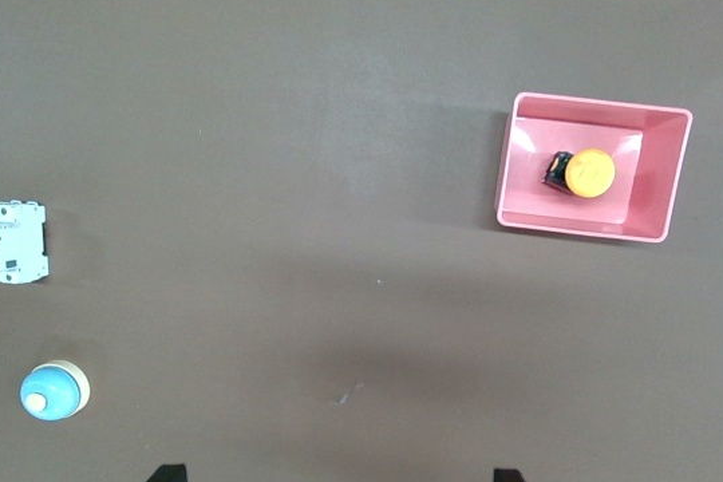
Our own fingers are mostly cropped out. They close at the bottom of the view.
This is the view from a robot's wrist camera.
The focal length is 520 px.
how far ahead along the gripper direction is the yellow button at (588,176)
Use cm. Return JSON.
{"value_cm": 26.6}
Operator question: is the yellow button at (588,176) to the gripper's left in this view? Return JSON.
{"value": false}
